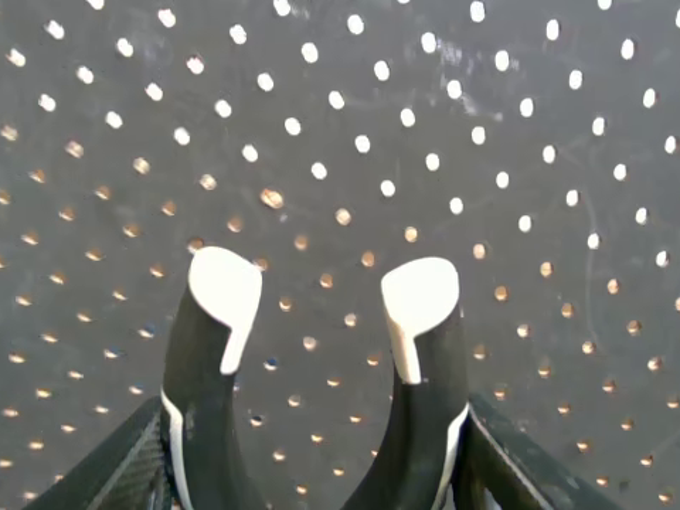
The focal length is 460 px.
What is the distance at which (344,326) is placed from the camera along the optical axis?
18.1 centimetres

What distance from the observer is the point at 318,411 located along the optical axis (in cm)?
18.8

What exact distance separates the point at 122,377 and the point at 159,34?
0.438 feet

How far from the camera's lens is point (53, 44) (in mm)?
155

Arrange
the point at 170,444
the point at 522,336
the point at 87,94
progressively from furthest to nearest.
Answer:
the point at 522,336, the point at 87,94, the point at 170,444

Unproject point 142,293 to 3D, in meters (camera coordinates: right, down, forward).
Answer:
(-0.078, 0.015, 0.175)

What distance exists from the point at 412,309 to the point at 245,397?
129 mm

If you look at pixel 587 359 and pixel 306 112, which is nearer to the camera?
pixel 306 112

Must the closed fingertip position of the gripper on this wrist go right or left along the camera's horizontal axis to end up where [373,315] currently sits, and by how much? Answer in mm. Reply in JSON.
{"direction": "right", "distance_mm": 21}

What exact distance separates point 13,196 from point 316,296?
12.3 cm

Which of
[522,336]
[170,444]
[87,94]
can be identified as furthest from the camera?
[522,336]

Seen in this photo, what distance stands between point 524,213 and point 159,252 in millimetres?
138

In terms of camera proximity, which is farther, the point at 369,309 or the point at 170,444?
the point at 369,309

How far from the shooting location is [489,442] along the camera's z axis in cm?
7.4

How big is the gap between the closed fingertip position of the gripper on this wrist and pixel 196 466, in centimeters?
2.4

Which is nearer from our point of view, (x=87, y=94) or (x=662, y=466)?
(x=87, y=94)

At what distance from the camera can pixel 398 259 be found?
17.6 centimetres

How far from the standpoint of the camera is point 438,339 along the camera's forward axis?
0.08 m

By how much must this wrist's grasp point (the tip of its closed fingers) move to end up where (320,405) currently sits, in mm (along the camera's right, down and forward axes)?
(0, 26, 91)

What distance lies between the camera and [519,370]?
18.7 cm

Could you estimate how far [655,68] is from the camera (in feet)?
0.54

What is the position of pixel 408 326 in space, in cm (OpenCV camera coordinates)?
(1.1, 1.2, 7.6)

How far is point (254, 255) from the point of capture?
0.569ft

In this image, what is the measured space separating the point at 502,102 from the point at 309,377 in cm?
12.5

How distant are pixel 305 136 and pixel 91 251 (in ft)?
0.31

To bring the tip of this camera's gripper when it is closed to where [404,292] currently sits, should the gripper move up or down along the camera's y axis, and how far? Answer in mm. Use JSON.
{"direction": "up", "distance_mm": 30}

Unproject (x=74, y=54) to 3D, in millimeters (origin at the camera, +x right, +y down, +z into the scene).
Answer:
(-95, -72, 156)
